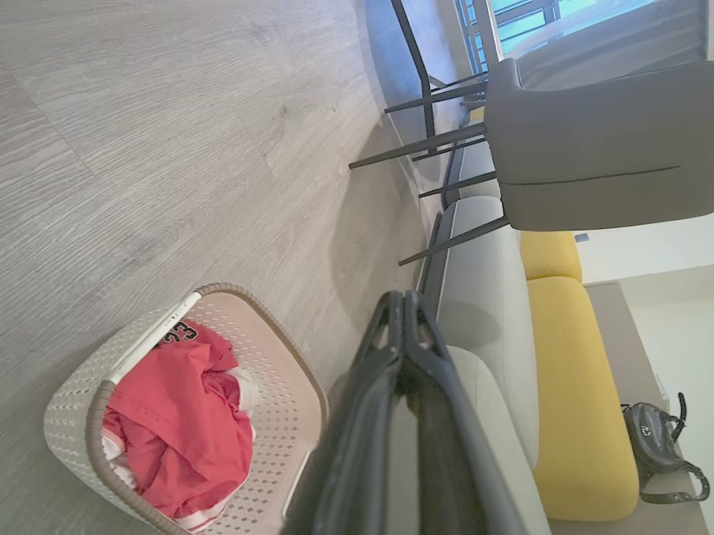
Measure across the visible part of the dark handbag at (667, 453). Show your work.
Real span ≈ 40.4 cm
Opposite edges: (658, 407), (677, 503)
Apparent span = sqrt((677 - 658)^2 + (503 - 407)^2) = 98 px
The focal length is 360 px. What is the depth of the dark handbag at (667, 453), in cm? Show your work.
Depth = focal length * real span / apparent span = 360 * 40.4 / 98 = 148.4 cm
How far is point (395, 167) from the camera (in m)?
1.43
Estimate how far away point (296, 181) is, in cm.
83.3
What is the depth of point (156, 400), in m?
0.40
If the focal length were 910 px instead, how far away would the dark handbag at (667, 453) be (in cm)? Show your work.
Depth = focal length * real span / apparent span = 910 * 40.4 / 98 = 375.1 cm
